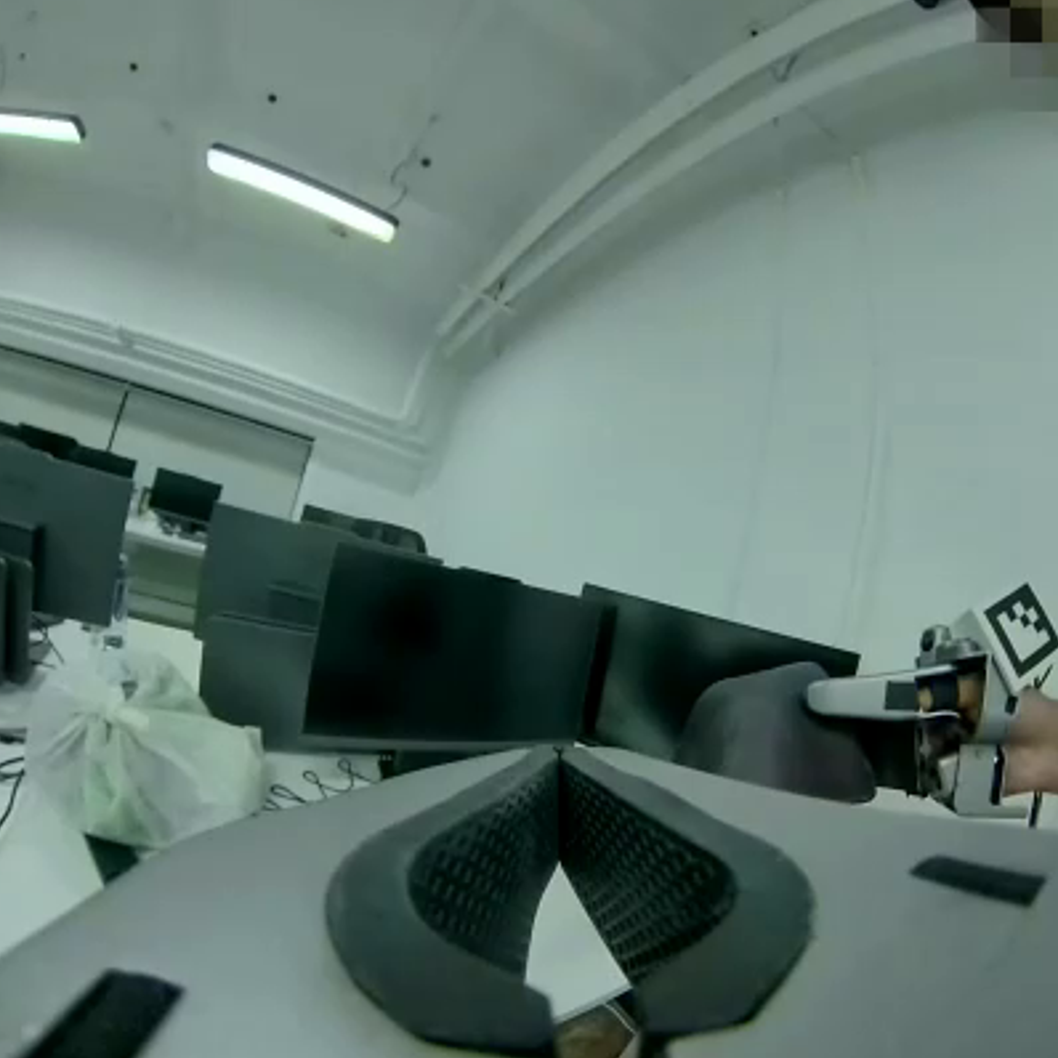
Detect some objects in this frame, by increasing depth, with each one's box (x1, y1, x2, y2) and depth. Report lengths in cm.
- black computer monitor: [306, 540, 601, 752]; 62.5 cm
- black computer monitor: [194, 502, 348, 638]; 75.9 cm
- black computer monitor: [582, 585, 859, 760]; 85.3 cm

